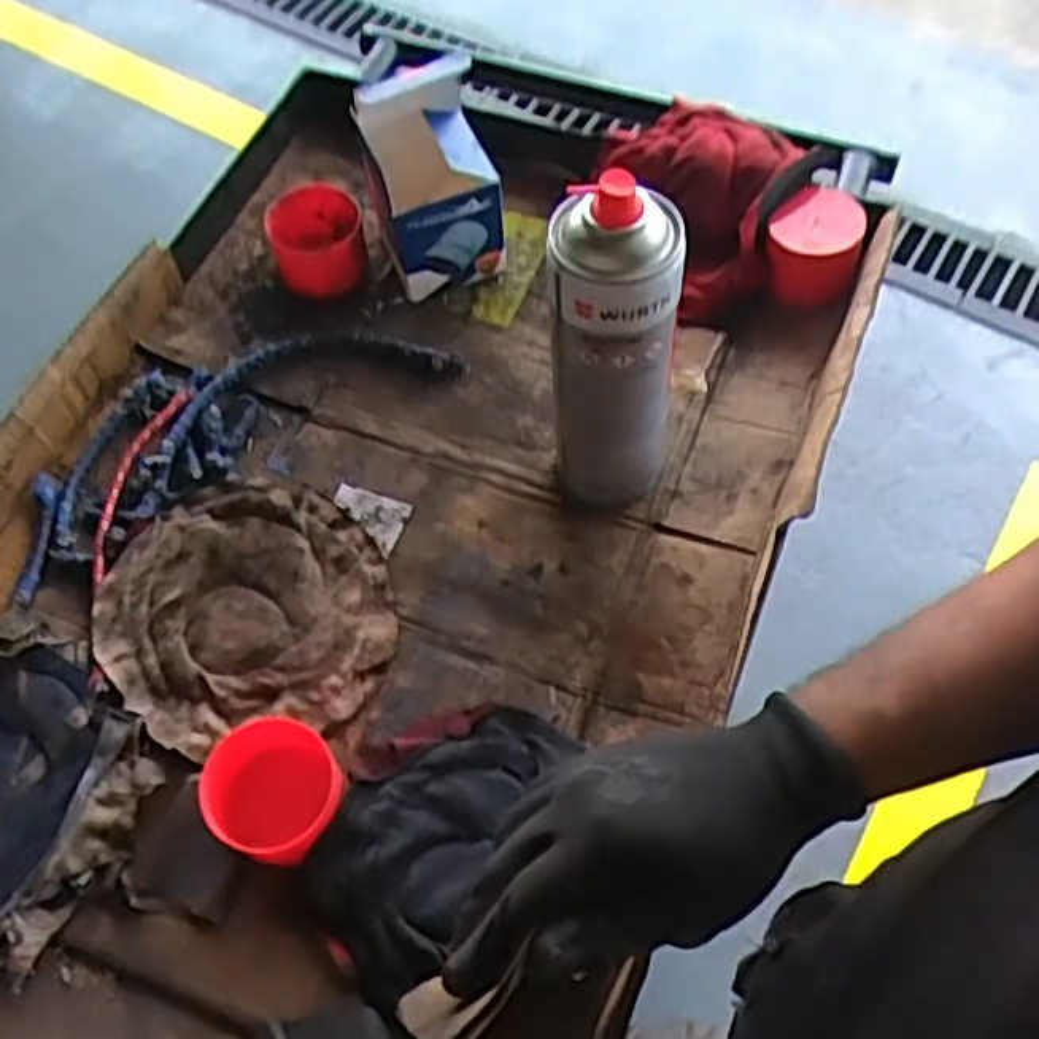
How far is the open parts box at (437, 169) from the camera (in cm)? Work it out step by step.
Endpoints: (388, 38), (448, 287)
True size ≈ 17.9 cm
Apparent size = √((448 - 388)² + (287 - 38)²) = 256 px
Focal length ≈ 1000 px
Depth = focal length × true size / apparent size = 1000 × 17.9 / 256 = 69.9 cm
